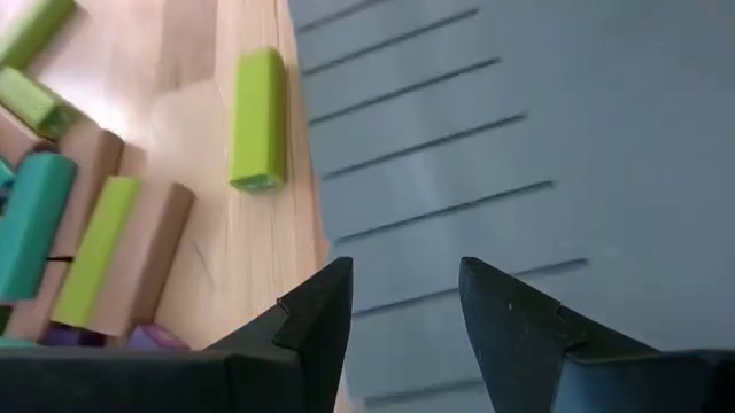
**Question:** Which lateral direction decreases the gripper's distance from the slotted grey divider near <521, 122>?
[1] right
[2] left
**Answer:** 1

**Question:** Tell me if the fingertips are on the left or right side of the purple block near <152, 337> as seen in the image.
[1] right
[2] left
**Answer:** 1

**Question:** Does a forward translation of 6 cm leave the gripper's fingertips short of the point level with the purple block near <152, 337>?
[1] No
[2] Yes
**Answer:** 1

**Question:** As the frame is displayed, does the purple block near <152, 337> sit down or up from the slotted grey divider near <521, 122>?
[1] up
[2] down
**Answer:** 2

